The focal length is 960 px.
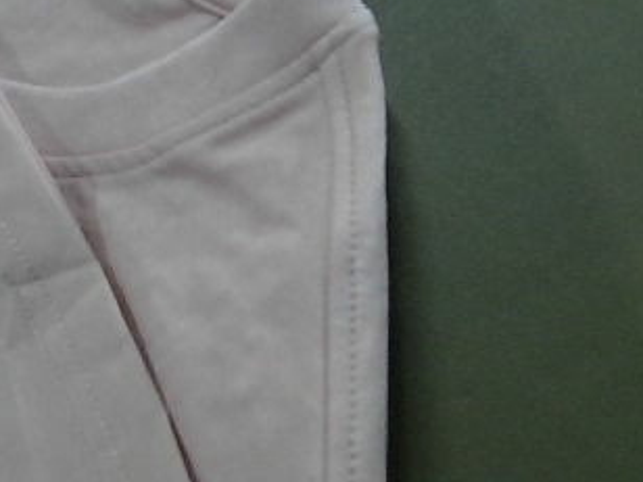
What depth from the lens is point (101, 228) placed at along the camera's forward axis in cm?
21.3

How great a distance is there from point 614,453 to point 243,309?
0.081 m

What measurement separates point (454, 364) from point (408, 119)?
0.175ft

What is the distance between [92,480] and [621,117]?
13.6 centimetres

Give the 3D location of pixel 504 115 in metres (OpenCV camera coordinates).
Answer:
(0.039, -0.027, 0.212)

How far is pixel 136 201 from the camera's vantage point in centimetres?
21.3

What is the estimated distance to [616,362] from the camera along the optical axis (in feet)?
0.667

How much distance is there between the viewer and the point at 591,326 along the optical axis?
0.671 ft

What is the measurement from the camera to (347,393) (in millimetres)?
200

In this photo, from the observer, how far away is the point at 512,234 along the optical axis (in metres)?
0.208

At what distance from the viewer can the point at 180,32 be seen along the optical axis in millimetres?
219

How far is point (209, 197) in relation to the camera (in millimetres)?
212

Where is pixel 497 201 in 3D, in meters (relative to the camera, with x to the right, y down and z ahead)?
(0.037, -0.008, 0.210)

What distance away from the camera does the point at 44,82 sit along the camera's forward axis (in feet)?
0.718

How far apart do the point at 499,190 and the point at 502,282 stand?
2.0 centimetres

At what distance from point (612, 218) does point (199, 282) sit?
0.088 m

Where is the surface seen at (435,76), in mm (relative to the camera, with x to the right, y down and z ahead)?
(24, -36, 214)

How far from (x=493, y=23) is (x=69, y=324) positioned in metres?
0.114
